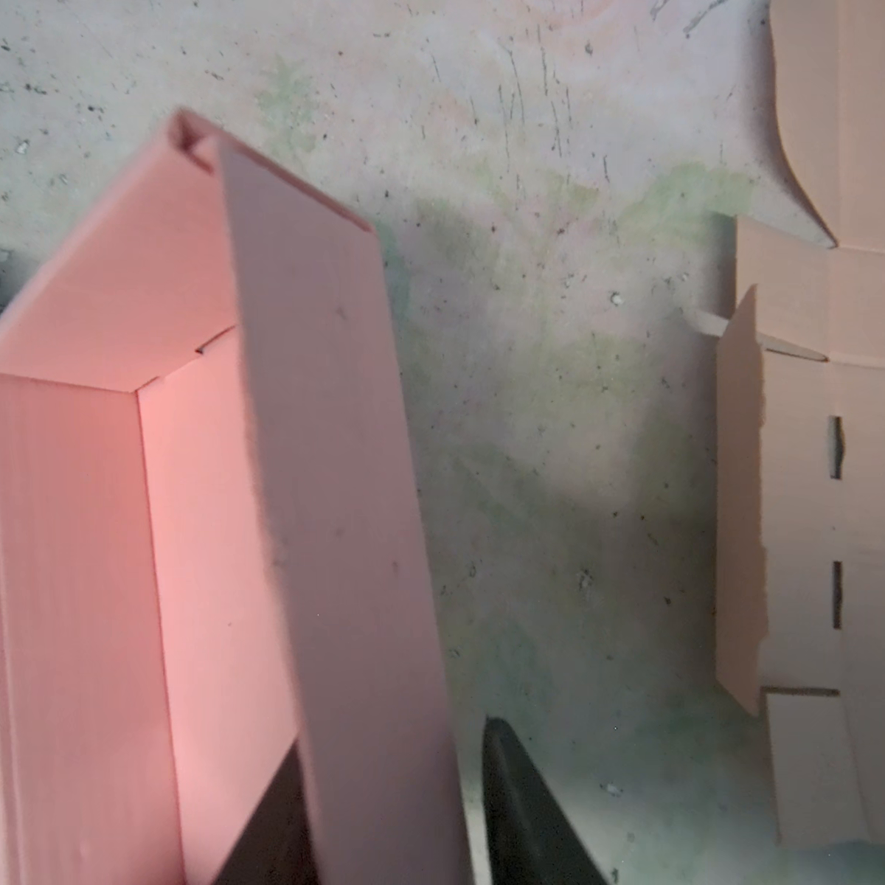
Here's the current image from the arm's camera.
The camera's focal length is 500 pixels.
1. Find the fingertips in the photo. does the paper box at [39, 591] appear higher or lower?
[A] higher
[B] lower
[A]
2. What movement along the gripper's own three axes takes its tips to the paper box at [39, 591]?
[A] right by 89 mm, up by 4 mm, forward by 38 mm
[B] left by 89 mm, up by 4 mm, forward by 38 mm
[B]
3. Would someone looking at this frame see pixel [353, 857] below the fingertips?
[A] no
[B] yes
[B]
